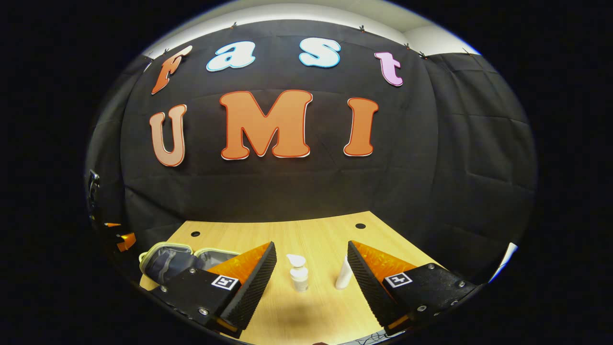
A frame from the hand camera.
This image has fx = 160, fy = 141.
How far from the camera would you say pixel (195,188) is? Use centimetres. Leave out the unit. 59.2
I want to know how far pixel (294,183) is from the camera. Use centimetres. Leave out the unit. 69.0
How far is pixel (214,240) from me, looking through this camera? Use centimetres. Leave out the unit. 56.5
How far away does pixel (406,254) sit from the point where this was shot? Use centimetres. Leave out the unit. 45.1
